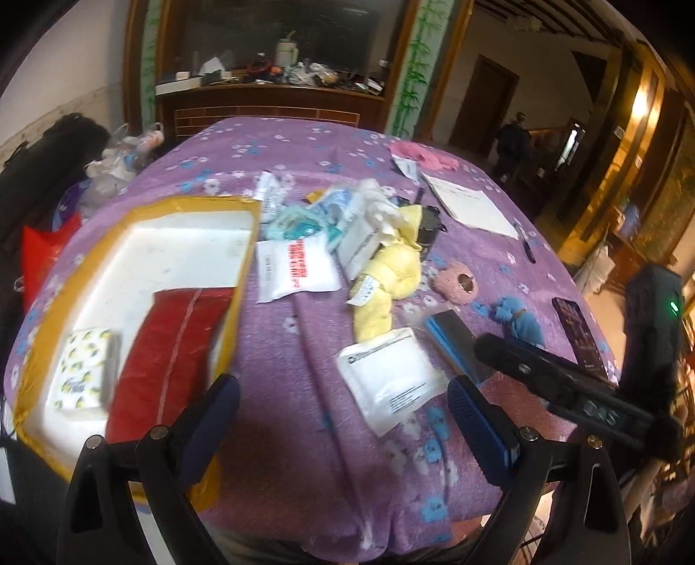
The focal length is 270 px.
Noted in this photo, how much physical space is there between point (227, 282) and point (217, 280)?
0.44 inches

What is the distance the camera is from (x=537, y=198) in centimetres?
217.0

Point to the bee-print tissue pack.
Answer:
(82, 370)

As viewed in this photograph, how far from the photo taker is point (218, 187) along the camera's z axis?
337 millimetres

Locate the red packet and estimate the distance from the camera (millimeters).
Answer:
(170, 347), 159 millimeters

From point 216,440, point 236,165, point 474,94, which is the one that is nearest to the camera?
point 216,440

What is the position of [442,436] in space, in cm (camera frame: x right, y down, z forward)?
(7.7, 10.5, 17.7)

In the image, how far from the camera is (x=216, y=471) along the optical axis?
133 millimetres

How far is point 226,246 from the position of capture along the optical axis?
0.279 meters

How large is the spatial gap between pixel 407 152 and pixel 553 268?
0.457 meters

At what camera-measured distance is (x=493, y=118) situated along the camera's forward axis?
334.5 cm

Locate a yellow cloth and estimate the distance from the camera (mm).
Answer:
(386,278), 239 mm

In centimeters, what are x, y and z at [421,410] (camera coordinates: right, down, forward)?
(6.1, 8.7, 19.1)

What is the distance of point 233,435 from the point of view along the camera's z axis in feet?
0.517

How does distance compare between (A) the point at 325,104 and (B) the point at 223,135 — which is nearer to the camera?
(B) the point at 223,135

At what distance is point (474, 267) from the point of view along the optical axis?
0.338m

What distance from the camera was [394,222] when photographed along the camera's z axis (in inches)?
9.89

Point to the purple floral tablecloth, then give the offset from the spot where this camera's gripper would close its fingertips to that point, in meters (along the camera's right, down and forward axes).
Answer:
(278, 360), offset (-0.052, 0.014, 0.076)

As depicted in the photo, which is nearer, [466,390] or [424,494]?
[466,390]

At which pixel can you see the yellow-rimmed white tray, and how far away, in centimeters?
(130, 226), 25.5 centimeters

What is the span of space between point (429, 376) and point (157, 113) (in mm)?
1709

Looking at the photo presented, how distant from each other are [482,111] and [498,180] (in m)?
1.902
